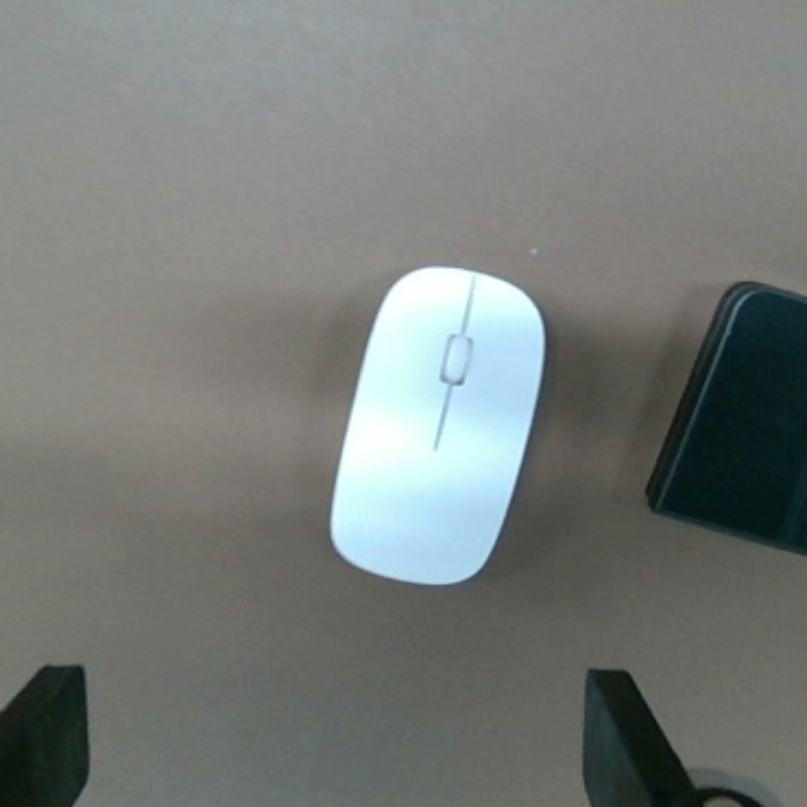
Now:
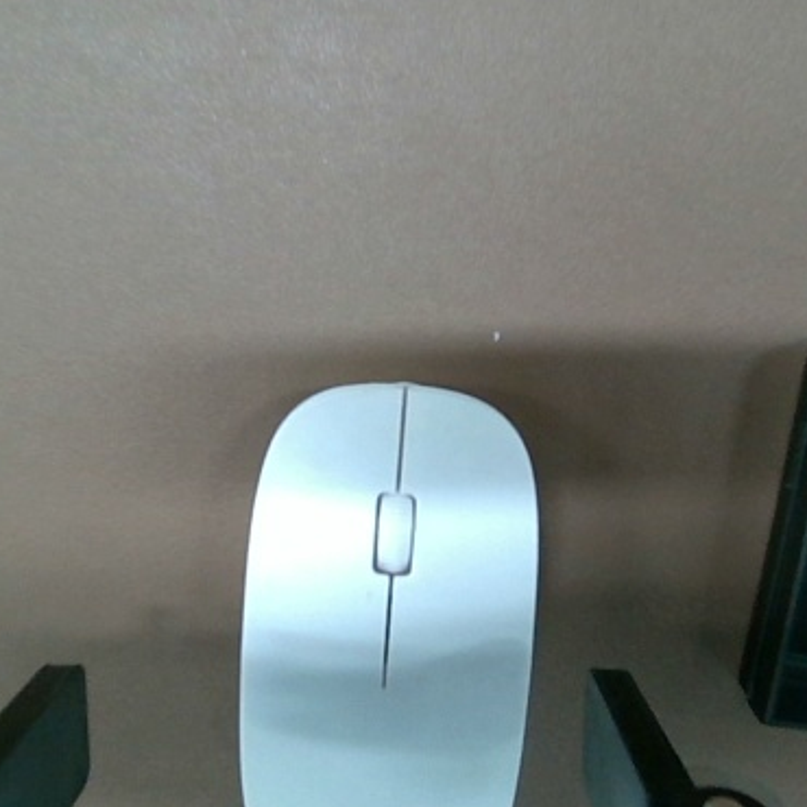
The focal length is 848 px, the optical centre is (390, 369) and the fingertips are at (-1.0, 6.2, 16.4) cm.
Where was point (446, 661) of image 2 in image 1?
[474, 440]
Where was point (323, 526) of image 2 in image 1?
[414, 349]
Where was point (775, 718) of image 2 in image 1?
[663, 508]
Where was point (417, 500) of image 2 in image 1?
[474, 342]
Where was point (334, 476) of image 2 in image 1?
[424, 320]
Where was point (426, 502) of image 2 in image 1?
[479, 344]
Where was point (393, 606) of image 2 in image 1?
[449, 402]
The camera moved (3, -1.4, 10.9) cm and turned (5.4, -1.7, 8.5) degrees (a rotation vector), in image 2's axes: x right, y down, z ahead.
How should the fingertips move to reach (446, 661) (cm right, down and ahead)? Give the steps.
In image 1: (474, 440)
Lens distortion: small
Corrected for the turn = (474, 440) rotated by (-5.4, 1.7, -8.5) degrees = (516, 506)
Shift in y = 506 − 661 = -155 px
Pixels from centre = 506 − 369 = 137 px
Depth = (focal length × move down − pixels from centre × move ahead) / shift = (848 × (-1.4) − 137 × 10.9) / (-155) = (-1187.2 − 1493.3) / (-155) = -2680.5 / (-155) = 17.3 cm
Right of the camera = (x − centre x) × depth / focal length = (446 − 390) × 17.3 / 848 = 1.1 cm
Down from the camera = (y − centre y) × depth / focal length = (661 − 369) × 17.3 / 848 = 6.0 cm
Offset = (right, down, depth) − fingertips = (1.1, 6.0, 17.3) − (-1.0, 6.2, 16.4) = (2.1, -0.2, 0.9) cm
Between the fingers? maybe
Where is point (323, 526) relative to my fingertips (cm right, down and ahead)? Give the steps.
In image 1: (414, 349)
Lens distortion: small
Corrected for the turn = (414, 349) rotated by (-5.4, 1.7, -8.5) degrees = (442, 424)
Shift in x = 442 − 323 = 119 px
Pixels from centre = 442 − 390 = 52 px
Depth = (focal length × move right − pixels from centre × move ahead) / shift = (848 × 3 − 52 × 10.9) / 119 = (2544 − 566.8) / 119 = 1977.2 / 119 = 16.6 cm
Right of the camera = (x − centre x) × depth / focal length = (323 − 390) × 16.6 / 848 = -1.3 cm
Down from the camera = (y − centre y) × depth / focal length = (526 − 369) × 16.6 / 848 = 3.1 cm
Offset = (right, down, depth) − fingertips = (-1.3, 3.1, 16.6) − (-1.0, 6.2, 16.4) = (-0.3, -3.1, 0.2) cm
Between the fingers? no
